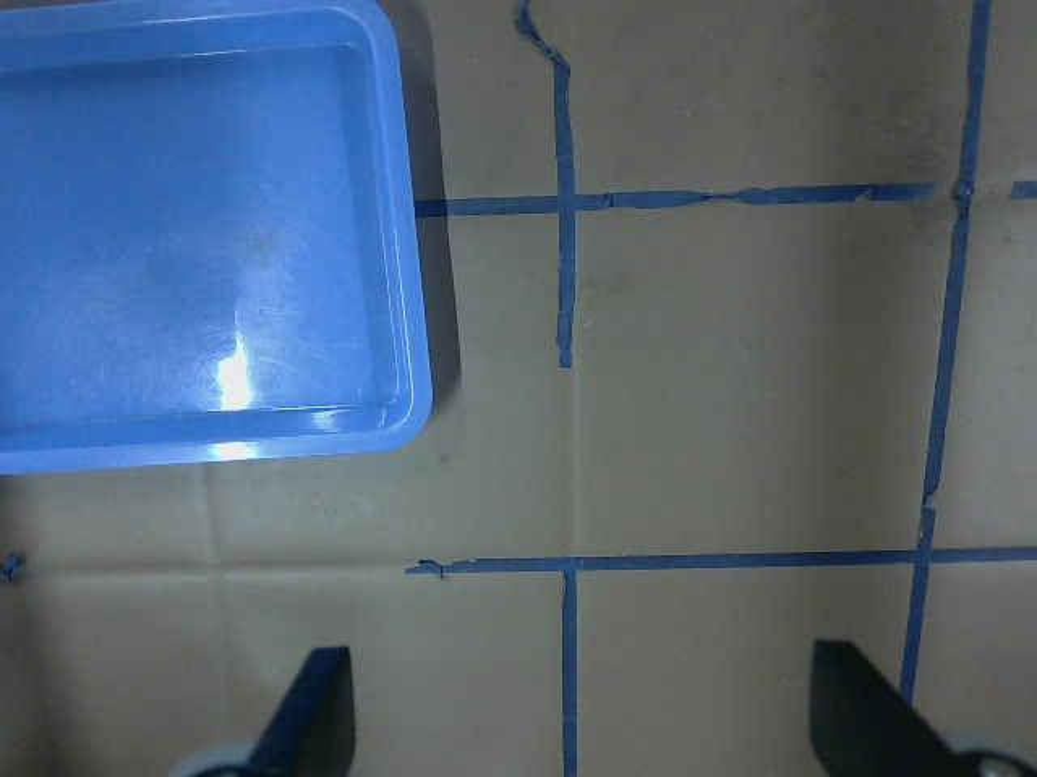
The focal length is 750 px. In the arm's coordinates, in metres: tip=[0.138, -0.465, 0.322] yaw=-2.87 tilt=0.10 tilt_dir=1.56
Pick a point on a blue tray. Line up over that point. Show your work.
Blue tray: pixel (211, 275)
Going straight down, the gripper lands at: (556, 382)
Gap right in the picture ≈ -0.214 m
Gap up in the picture ≈ 0.073 m
Picture right, in the arm's axes = (cos(yaw), sin(yaw)) = (cos(-2.87), sin(-2.87)) = (-0.963, -0.268)
Picture up, in the arm's axes = (-sin(yaw), cos(yaw)) = (0.268, -0.963)
Move = gap right × picture right + gap up × picture up = -0.214 × (-0.963, -0.268) + 0.073 × (0.268, -0.963) = (0.226, -0.013) m
Target = tip + move = (0.138, -0.465) + (0.226, -0.013) = (0.364, -0.478) m
Length of the move = √(0.226² + (-0.013)²) = 0.226 m
Already lined up (within 0.02 m)? 0.226 ≥ 0.02, so no
